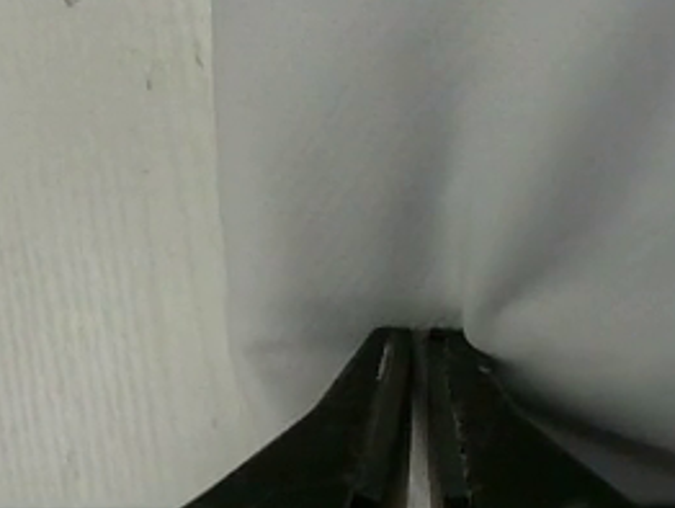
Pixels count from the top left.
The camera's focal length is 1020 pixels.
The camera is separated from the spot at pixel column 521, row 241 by 137 mm.
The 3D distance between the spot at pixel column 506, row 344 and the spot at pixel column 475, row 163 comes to 26 mm.
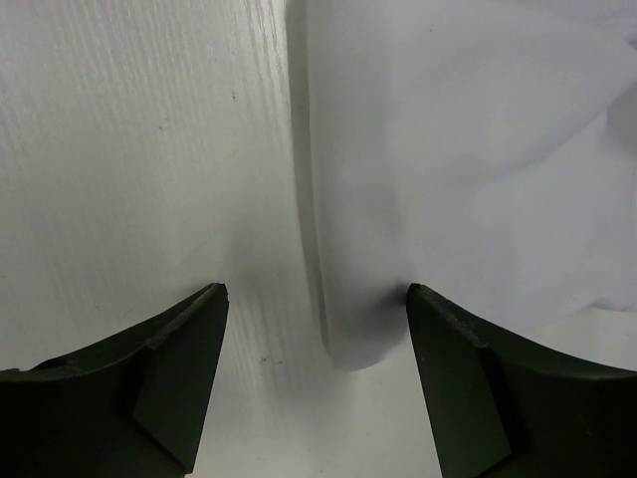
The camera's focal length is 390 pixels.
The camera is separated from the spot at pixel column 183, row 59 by 126 mm.
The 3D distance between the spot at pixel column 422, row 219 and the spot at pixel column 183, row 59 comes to 103 mm.
